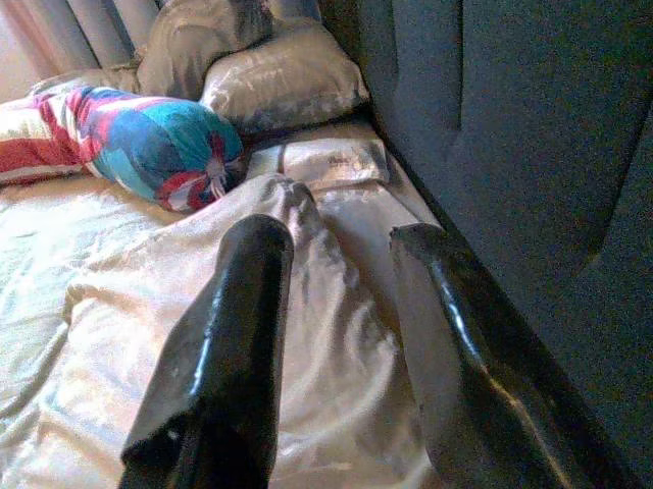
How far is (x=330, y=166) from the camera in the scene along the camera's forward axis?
2.497 ft

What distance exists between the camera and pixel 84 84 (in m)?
1.124

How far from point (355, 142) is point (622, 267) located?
579 mm

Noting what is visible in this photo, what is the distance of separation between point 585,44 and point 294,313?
1.027 ft

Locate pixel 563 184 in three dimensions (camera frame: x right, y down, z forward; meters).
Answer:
(0.190, -0.046, 0.324)

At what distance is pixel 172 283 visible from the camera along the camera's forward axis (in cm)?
49.3

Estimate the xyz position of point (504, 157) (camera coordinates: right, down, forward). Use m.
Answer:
(0.177, -0.084, 0.402)

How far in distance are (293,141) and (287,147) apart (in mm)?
96

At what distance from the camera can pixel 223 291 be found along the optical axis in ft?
0.227

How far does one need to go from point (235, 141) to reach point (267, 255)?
2.472 ft

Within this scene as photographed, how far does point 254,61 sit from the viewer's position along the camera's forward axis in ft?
2.925

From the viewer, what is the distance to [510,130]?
0.378m

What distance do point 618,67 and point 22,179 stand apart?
1.242 m

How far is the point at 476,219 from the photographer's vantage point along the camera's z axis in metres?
0.499

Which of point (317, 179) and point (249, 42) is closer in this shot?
point (317, 179)

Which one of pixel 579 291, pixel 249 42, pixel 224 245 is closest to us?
pixel 224 245

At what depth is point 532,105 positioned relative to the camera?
0.337m

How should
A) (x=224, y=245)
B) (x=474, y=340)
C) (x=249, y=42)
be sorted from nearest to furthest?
(x=474, y=340), (x=224, y=245), (x=249, y=42)

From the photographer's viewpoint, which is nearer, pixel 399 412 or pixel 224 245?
pixel 224 245

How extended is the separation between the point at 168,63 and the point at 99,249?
0.517m

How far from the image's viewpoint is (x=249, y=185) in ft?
1.967

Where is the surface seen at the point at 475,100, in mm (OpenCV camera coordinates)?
(159, -151, 430)
